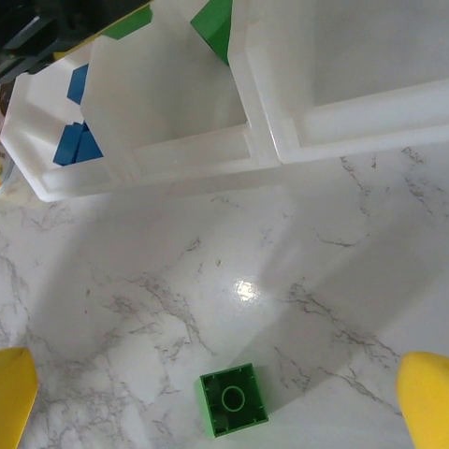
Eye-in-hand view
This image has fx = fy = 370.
Question: remaining gripper advance to the green lego at x=231, y=406?
[a] 7.3cm [b] 14.8cm
Answer: [a] 7.3cm

Question: Lining up with the green lego at x=231, y=406 — what's the left/right and up/down move for the gripper?
[a] right by 0.8cm, down by 10.3cm [b] right by 0.8cm, up by 10.3cm
Answer: [a] right by 0.8cm, down by 10.3cm

